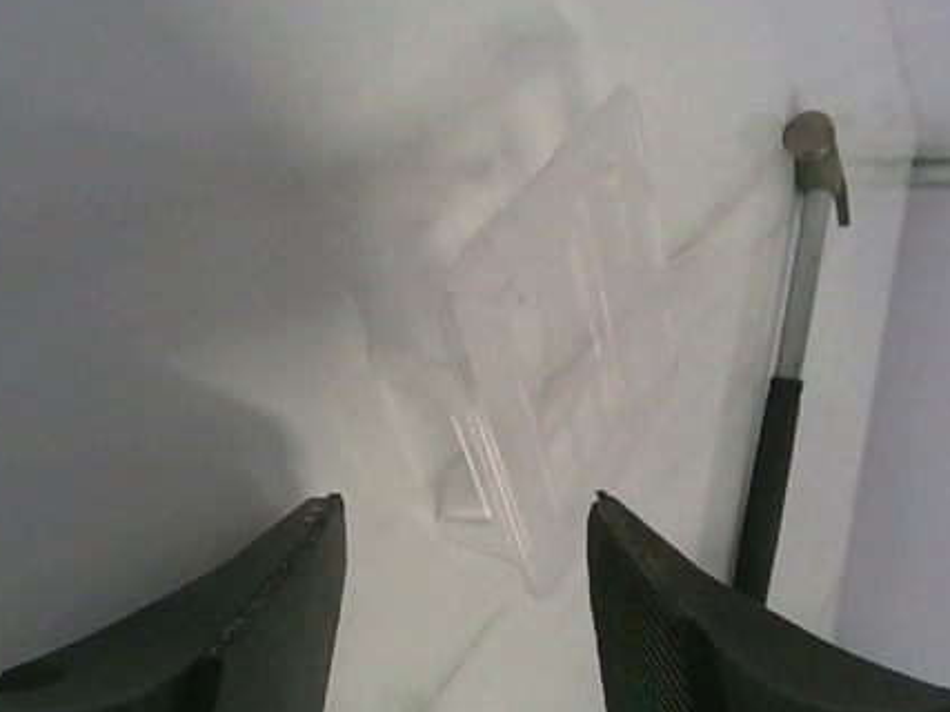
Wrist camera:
The axial distance from the jaws to the hammer at x=788, y=401 is 169 millimetres.
To be in line with the hammer at x=788, y=401, the fingertips should slide 152 millimetres to the right.
